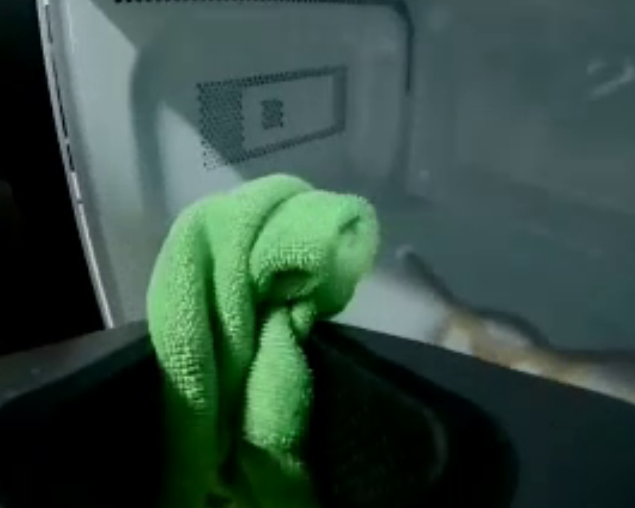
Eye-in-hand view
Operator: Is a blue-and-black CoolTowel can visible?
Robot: No.
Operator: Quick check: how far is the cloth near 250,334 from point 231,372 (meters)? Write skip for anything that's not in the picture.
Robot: Around 0.011 m.
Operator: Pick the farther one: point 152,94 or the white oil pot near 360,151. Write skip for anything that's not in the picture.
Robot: skip
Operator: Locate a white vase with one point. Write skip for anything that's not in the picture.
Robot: skip
